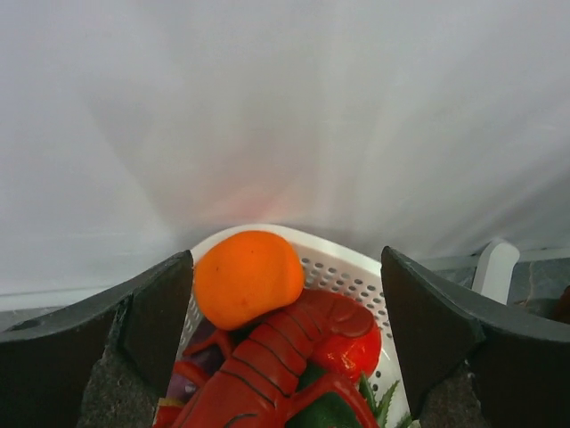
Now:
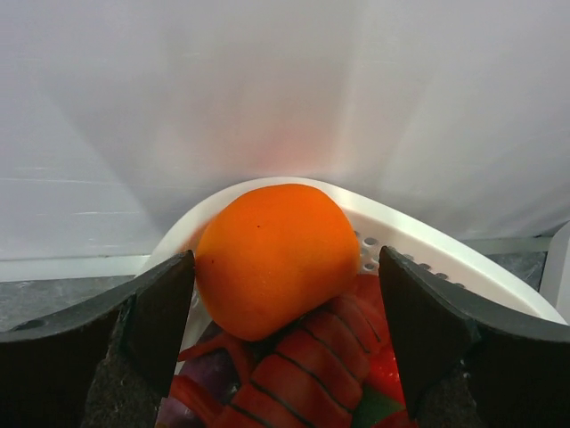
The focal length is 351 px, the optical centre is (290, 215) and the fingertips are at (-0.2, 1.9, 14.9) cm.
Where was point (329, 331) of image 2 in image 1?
[284, 325]
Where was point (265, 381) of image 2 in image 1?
[242, 355]
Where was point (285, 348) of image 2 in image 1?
[255, 335]
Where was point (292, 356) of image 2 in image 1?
[259, 340]
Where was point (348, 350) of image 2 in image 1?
[297, 338]
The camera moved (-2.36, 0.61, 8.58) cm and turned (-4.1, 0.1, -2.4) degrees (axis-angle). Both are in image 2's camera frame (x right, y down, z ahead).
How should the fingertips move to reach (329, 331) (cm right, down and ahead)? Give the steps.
In image 1: (284, 325)
Lens distortion: small
Without the rotation = (284, 325) rotated by (4.1, -0.1, 2.4) degrees = (280, 298)
Shift in x = 280 − 329 = -49 px
Pixels from centre = 280 − 290 = -10 px
Depth = (focal length × move right − pixels from centre × move ahead) ÷ shift = (351 × (-2.36) − (-10) × 8.58) ÷ (-49) = (-828.36 − (-85.8)) ÷ (-49) = -742.56 ÷ (-49) = 15.2 cm
Right of the camera = (x − centre x) × depth ÷ focal length = (329 − 290) × 15.2 ÷ 351 = 1.7 cm
Down from the camera = (y − centre y) × depth ÷ focal length = (331 − 215) × 15.2 ÷ 351 = 5.0 cm
Offset = (right, down, depth) − fingertips = (1.7, 5.0, 15.2) − (-0.2, 1.9, 14.9) = (1.9, 3.1, 0.3) cm
Between the fingers? no
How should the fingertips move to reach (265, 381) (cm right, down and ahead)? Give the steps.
In image 1: (242, 355)
Lens distortion: small
Without the rotation = (242, 355) rotated by (4.1, -0.1, 2.4) degrees = (237, 325)
Shift in y = 325 − 381 = -56 px
Pixels from centre = 325 − 215 = 110 px
Depth = (focal length × move down − pixels from centre × move ahead) ÷ shift = (351 × 0.61 − 110 × 8.58) ÷ (-56) = (214.11 − 943.8) ÷ (-56) = -729.69 ÷ (-56) = 13.0 cm
Right of the camera = (x − centre x) × depth ÷ focal length = (265 − 290) × 13.0 ÷ 351 = -0.9 cm
Down from the camera = (y − centre y) × depth ÷ focal length = (381 − 215) × 13.0 ÷ 351 = 6.1 cm
Offset = (right, down, depth) − fingertips = (-0.9, 6.1, 13.0) − (-0.2, 1.9, 14.9) = (-0.7, 4.2, -1.9) cm
Between the fingers? maybe
